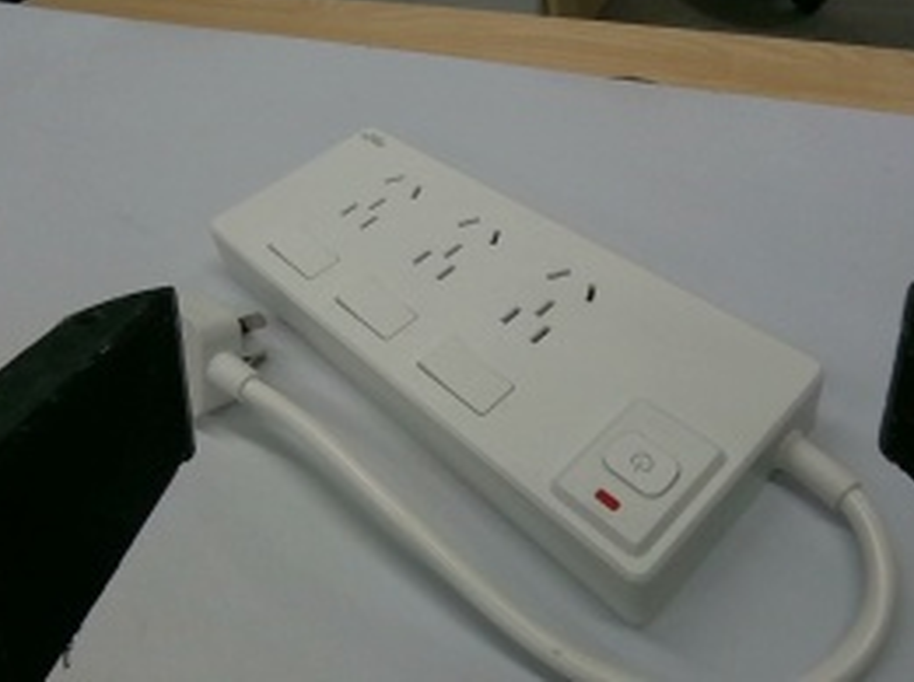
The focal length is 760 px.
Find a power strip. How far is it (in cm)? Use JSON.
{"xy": [597, 393], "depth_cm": 21.5}
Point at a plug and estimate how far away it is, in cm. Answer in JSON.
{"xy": [218, 327], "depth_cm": 24.5}
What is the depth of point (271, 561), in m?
0.217
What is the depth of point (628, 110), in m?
0.362
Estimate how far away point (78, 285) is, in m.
0.325
